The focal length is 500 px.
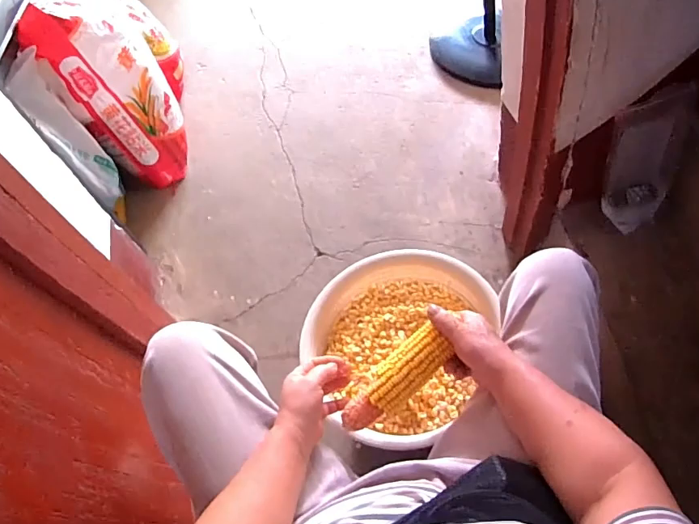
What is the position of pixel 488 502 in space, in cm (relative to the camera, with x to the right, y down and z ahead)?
(12.7, 20.2, 37.9)

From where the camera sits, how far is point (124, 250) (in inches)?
39.52

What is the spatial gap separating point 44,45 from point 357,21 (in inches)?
42.22

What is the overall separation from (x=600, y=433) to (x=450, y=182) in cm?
88.0

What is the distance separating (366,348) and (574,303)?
307mm

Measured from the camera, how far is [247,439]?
534 mm

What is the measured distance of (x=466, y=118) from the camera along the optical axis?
1.287m

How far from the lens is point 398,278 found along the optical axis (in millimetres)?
783

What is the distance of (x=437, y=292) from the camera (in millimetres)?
760

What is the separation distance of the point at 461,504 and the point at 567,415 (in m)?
0.133

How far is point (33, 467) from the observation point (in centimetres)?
43.7

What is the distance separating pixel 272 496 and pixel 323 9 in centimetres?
167.5

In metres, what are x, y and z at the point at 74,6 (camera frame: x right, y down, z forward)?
(-0.602, -0.589, 0.894)

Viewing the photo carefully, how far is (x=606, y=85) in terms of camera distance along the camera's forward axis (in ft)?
2.097

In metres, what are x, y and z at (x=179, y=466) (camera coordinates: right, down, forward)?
(-0.189, 0.244, 0.524)

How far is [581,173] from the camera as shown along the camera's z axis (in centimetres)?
82.9

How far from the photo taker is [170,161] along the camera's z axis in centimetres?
126.4
